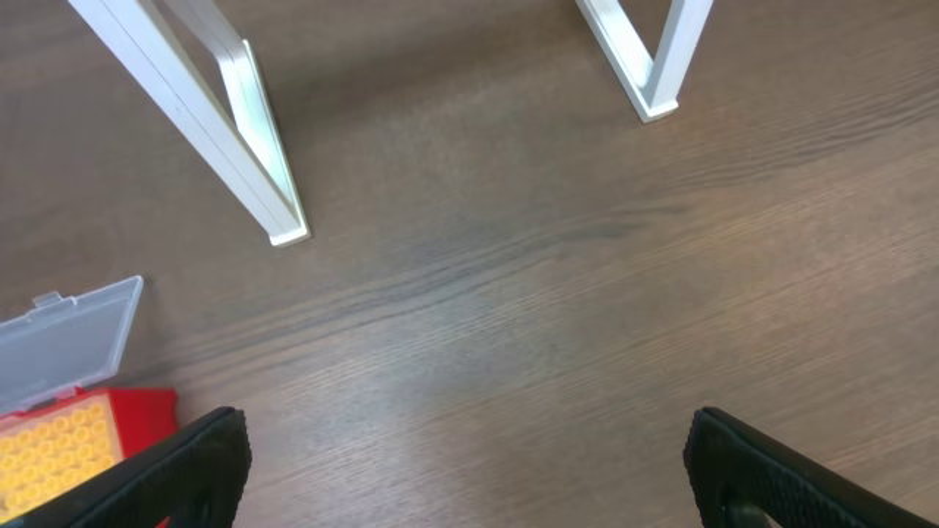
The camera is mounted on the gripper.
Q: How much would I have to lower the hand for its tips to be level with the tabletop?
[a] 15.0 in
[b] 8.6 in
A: b
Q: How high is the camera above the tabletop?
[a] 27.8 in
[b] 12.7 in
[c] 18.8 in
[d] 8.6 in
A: b
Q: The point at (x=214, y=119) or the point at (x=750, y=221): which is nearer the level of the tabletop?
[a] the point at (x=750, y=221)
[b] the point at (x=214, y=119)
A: a
